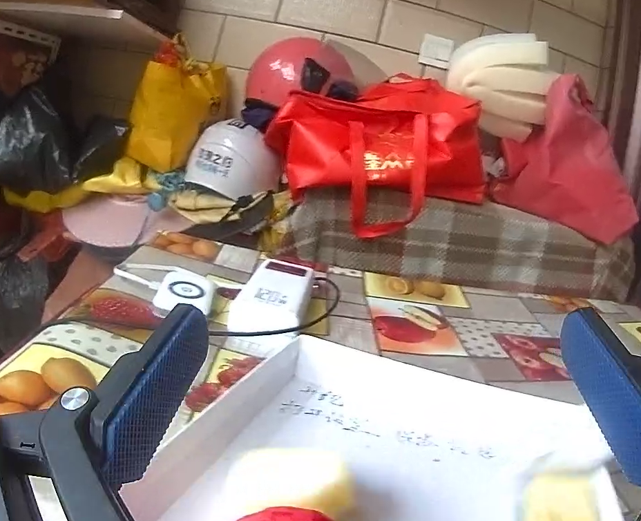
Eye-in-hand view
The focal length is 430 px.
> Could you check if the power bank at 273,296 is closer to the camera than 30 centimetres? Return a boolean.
False
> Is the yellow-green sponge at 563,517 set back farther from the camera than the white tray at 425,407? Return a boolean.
False
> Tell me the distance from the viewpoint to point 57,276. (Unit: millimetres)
Approximately 817 millimetres.
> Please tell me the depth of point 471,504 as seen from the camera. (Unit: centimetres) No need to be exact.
Approximately 24 centimetres.
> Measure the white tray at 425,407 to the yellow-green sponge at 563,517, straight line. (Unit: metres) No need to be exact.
Approximately 0.15 metres.
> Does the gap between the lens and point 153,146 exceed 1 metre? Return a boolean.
False
